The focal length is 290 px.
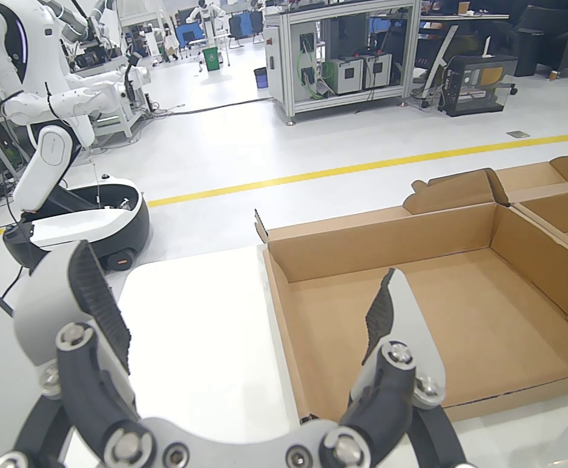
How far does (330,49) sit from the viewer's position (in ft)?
10.058

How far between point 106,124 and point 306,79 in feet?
7.401

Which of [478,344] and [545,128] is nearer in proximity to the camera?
[478,344]

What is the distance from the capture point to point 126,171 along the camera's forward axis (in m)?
2.451

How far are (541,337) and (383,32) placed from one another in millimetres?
3878

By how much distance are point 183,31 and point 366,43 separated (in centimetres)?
407.0

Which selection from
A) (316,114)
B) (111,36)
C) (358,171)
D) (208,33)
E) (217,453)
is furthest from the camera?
(208,33)

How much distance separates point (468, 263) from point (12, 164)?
3869 millimetres

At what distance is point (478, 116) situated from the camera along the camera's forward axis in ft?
8.870

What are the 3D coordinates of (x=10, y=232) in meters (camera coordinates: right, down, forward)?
(-1.369, -0.017, 1.229)

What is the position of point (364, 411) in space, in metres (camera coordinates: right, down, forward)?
(0.020, 0.043, 0.070)

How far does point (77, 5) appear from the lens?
2.755m

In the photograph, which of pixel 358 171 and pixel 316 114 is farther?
pixel 316 114

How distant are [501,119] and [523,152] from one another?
63.5 centimetres

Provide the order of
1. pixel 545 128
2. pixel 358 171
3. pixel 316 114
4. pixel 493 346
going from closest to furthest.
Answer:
pixel 493 346 → pixel 358 171 → pixel 545 128 → pixel 316 114

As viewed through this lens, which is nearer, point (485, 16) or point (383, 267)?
point (383, 267)

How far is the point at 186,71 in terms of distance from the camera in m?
5.258

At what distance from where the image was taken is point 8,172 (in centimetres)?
261.0

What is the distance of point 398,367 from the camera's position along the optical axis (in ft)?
0.261

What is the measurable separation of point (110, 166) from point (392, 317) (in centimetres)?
308.8

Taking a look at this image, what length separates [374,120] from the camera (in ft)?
9.135

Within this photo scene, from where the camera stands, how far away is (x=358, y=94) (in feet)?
9.740

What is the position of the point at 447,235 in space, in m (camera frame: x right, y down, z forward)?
(0.219, 0.003, 0.424)
